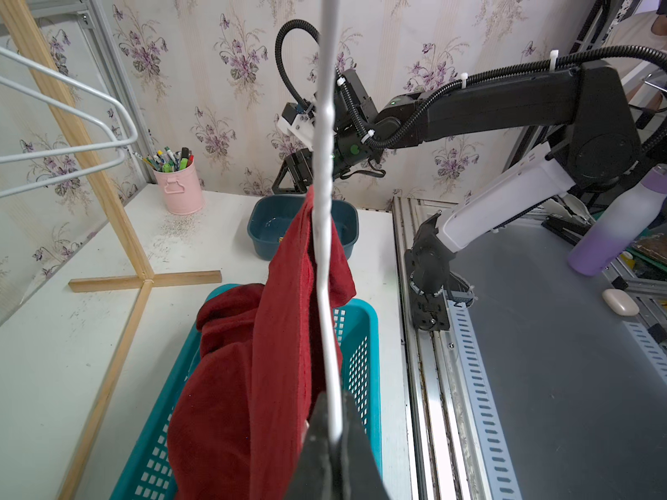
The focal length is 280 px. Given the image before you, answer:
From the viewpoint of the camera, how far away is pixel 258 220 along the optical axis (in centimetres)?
67.0

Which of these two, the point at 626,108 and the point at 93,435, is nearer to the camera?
the point at 626,108

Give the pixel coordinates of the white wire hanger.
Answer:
(325, 216)

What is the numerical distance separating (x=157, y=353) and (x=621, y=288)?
0.97 metres

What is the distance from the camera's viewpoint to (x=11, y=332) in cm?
48.8

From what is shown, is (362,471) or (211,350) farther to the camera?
(211,350)

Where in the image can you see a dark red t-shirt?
[245,368]

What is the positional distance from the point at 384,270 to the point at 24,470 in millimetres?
622

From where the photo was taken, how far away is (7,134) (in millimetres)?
510

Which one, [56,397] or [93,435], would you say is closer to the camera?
[93,435]

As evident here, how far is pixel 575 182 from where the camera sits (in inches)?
12.98

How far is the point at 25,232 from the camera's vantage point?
554 mm

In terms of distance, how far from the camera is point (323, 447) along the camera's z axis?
70mm

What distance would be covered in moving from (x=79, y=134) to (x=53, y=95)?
46 mm

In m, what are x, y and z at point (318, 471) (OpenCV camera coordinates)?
(-0.003, 0.047, 0.064)

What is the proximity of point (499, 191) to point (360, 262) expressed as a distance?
1.075 feet

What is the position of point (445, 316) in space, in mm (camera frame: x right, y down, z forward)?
(222, 123, 554)

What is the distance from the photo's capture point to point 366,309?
435mm

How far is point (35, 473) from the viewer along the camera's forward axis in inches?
14.25
